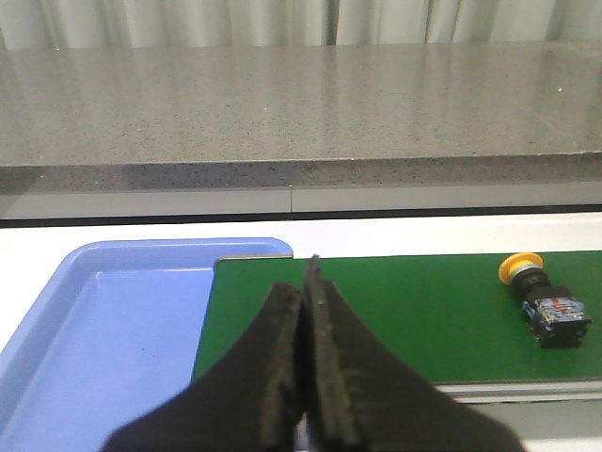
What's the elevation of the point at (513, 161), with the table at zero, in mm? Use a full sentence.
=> Relative to the table, the height of the point at (513, 161) is 86 mm.
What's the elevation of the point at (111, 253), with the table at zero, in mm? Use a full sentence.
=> Relative to the table, the height of the point at (111, 253) is 25 mm.
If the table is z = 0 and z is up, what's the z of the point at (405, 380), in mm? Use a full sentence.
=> The point at (405, 380) is 299 mm above the table.
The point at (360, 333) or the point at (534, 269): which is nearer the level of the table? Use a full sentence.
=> Of the point at (360, 333) and the point at (534, 269), the point at (534, 269) is lower.
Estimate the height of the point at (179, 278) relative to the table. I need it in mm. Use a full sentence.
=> Relative to the table, the height of the point at (179, 278) is 0 mm.
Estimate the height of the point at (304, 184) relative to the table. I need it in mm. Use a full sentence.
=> Relative to the table, the height of the point at (304, 184) is 55 mm.
